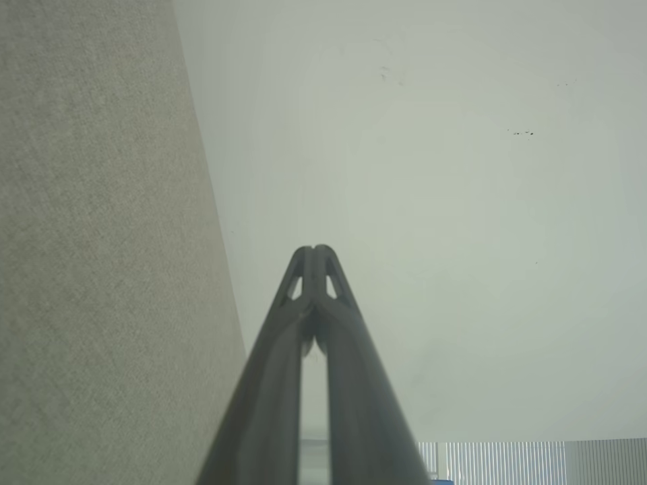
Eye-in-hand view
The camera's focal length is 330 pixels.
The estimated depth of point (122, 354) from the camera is 21.1 cm.
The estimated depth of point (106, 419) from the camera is 20.0 cm.
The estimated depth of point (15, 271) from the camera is 13.9 cm.
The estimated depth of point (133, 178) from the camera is 21.3 cm.
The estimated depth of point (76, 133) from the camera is 16.5 cm.
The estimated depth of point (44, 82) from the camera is 14.4 cm.
